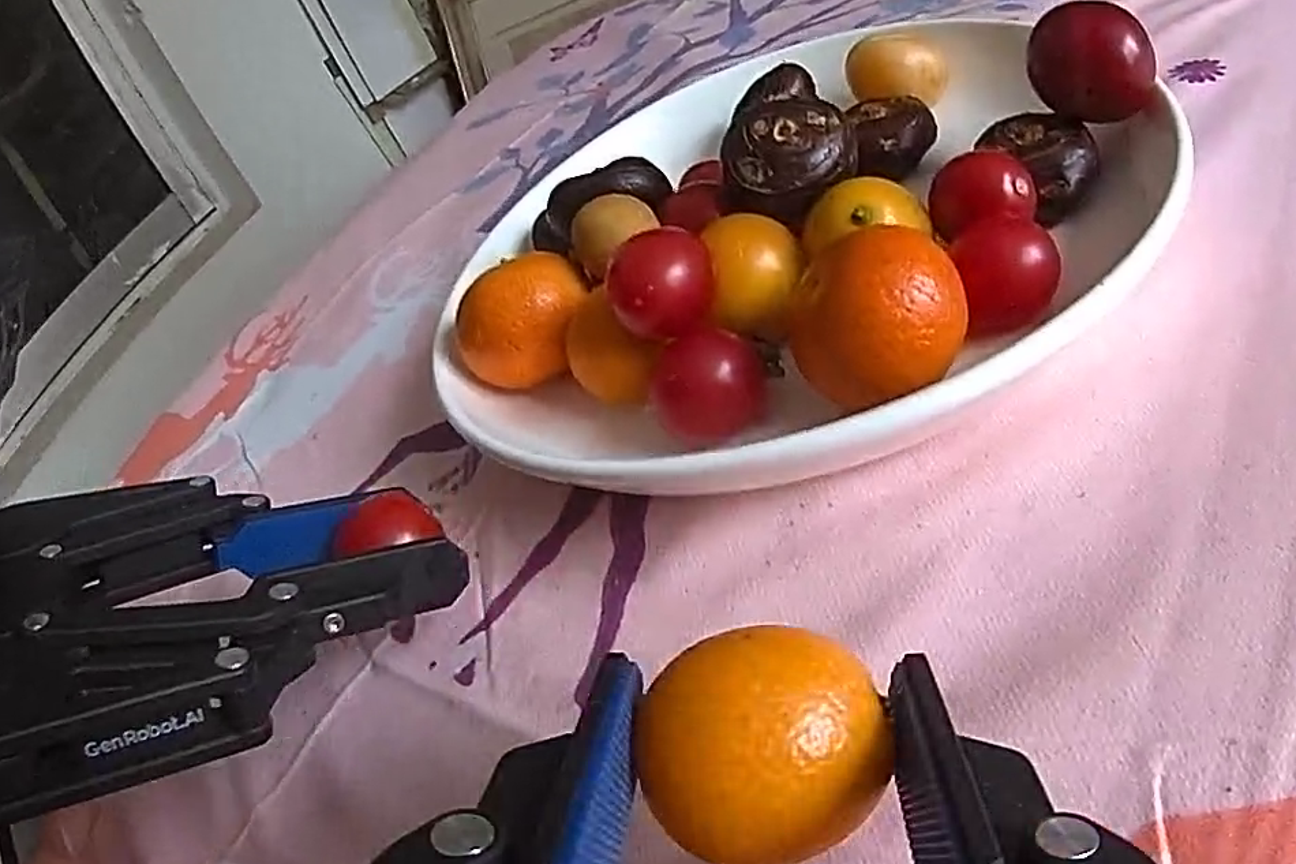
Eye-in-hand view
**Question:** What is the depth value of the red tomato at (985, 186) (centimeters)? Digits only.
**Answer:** 21.6

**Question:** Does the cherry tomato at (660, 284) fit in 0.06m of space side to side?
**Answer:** Yes.

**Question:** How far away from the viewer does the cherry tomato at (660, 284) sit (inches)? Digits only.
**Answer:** 8.0

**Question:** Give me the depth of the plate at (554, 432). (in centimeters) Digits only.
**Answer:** 24.1

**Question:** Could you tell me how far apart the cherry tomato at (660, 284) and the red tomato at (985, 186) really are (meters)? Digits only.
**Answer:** 0.092

